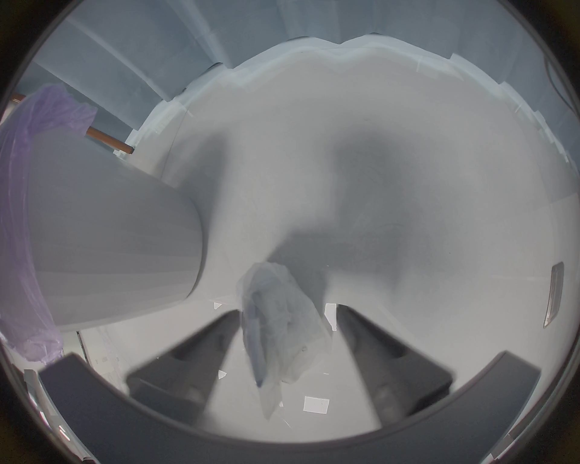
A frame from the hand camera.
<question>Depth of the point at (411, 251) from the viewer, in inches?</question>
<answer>around 4.3in</answer>
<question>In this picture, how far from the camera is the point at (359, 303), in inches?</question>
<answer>around 4.5in</answer>
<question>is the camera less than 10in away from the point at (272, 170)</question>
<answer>yes</answer>
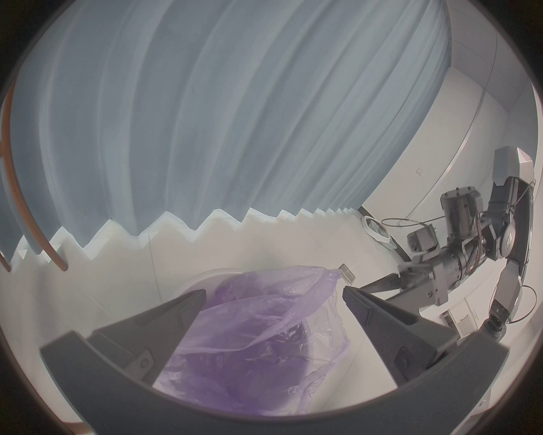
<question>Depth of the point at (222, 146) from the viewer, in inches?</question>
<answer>around 12.5in</answer>
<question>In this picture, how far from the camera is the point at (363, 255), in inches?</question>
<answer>around 40.2in</answer>
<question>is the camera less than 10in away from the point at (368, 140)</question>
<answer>no</answer>
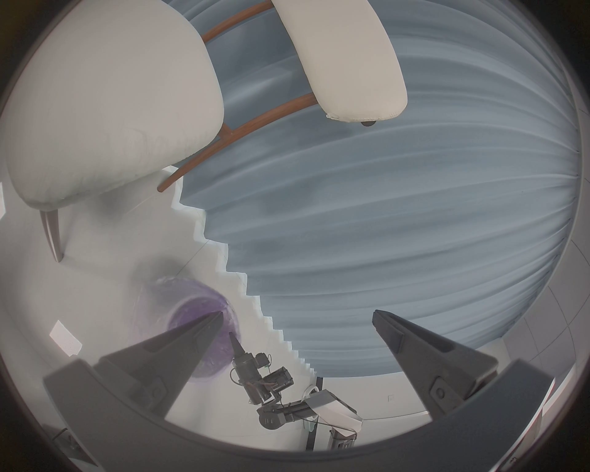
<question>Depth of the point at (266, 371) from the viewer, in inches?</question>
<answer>around 33.6in</answer>
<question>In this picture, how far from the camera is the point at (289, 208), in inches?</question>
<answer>around 20.2in</answer>
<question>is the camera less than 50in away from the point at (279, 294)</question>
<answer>yes</answer>
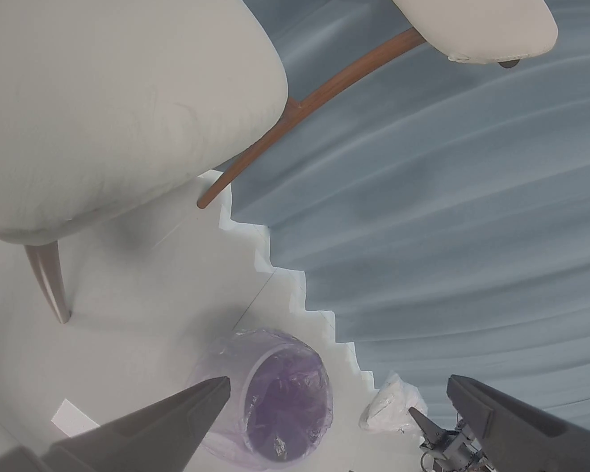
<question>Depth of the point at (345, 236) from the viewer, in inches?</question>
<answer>around 21.4in</answer>
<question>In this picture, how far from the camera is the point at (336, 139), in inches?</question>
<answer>around 17.9in</answer>
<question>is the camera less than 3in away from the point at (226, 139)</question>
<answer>no</answer>
